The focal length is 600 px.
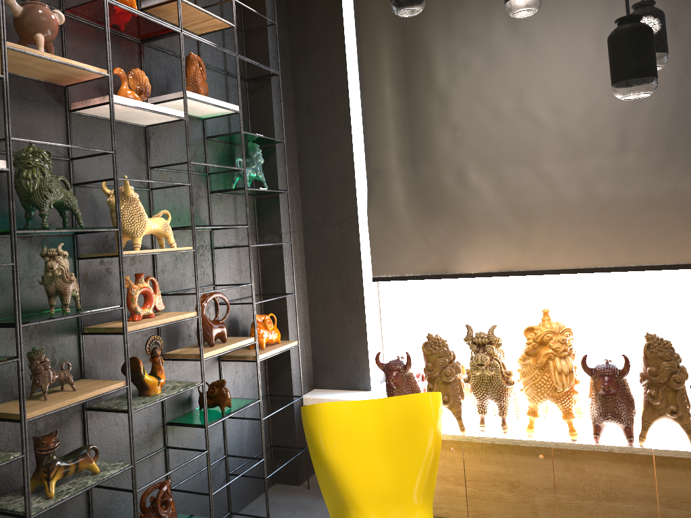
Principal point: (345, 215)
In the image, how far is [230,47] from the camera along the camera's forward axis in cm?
395

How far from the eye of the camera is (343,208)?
4.14 meters

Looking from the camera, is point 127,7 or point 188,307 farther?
point 188,307

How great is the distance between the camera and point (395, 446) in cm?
264

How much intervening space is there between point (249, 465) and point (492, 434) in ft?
5.16

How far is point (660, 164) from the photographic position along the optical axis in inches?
131

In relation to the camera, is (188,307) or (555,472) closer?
(555,472)

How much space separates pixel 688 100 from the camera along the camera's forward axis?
3.29 meters

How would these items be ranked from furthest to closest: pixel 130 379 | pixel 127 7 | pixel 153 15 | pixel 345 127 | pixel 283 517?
pixel 345 127, pixel 283 517, pixel 153 15, pixel 127 7, pixel 130 379

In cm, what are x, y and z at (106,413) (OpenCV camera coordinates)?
(-111, 92, 277)

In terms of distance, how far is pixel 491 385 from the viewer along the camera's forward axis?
312 centimetres

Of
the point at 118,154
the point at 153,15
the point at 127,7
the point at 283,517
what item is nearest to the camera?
the point at 127,7

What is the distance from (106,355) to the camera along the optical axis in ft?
9.18

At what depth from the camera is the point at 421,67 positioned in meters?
3.89

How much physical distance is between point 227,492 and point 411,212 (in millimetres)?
2053

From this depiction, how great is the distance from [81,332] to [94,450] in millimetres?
507

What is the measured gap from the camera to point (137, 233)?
2.74m

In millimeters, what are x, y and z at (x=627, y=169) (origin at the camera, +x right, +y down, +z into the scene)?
(1608, -264, 3407)

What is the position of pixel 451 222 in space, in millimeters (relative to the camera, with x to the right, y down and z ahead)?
(672, 45, 3796)

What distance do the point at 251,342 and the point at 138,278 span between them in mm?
856

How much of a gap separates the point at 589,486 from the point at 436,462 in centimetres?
86

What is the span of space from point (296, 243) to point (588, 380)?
209 cm

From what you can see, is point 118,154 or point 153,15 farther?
point 153,15
